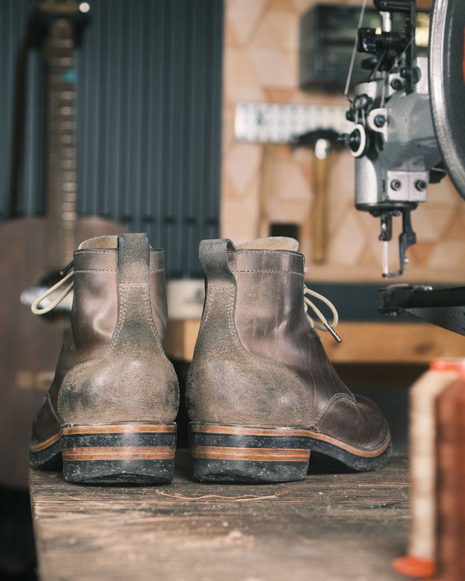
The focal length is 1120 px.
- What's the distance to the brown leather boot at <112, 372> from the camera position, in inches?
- 28.5 in
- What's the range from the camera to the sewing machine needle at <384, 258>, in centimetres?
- 103.5 cm
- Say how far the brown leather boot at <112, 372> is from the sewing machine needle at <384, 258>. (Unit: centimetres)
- 38.8 cm
